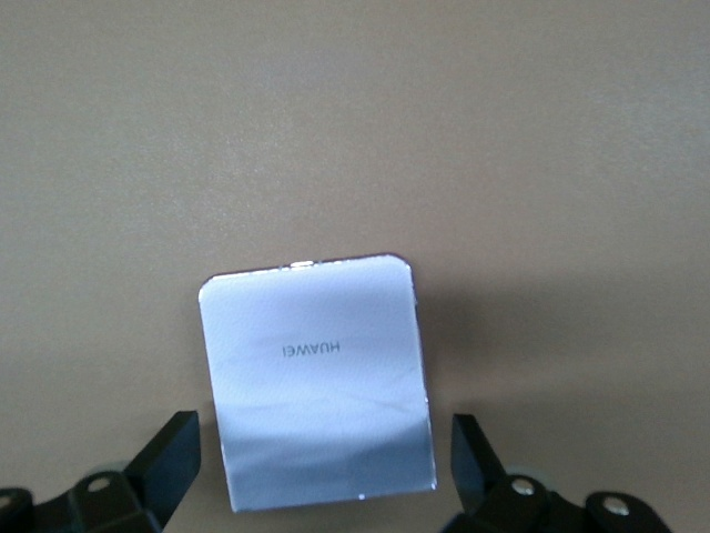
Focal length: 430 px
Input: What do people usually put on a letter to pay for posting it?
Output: A postage stamp
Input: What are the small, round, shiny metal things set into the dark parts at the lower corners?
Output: Screws or bolts
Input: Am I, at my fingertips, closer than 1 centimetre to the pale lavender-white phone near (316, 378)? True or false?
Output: false
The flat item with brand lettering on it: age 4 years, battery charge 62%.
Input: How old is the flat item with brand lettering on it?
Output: It is 4 years old.
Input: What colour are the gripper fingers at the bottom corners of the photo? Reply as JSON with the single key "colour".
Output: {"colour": "black"}
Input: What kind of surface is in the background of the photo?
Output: It is a plain, smooth, beige-brown surface.
